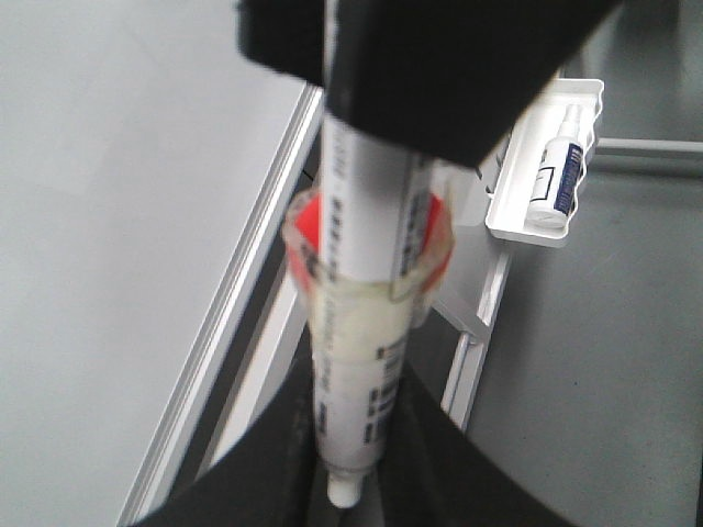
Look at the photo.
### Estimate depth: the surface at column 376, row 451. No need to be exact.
about 10 cm

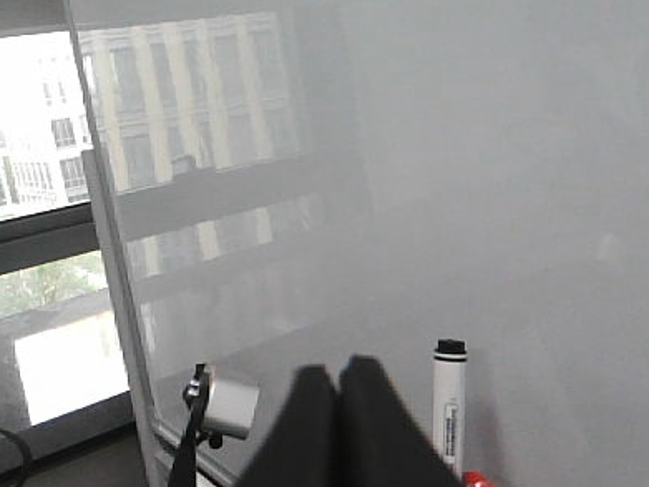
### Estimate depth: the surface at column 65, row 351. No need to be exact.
about 116 cm

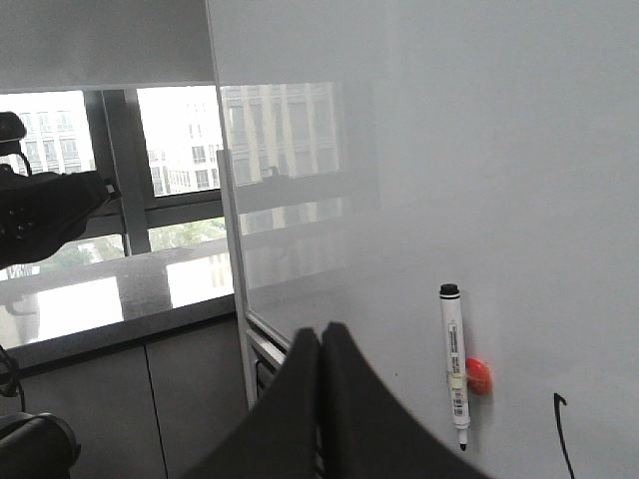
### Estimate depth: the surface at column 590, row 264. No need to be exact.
about 29 cm

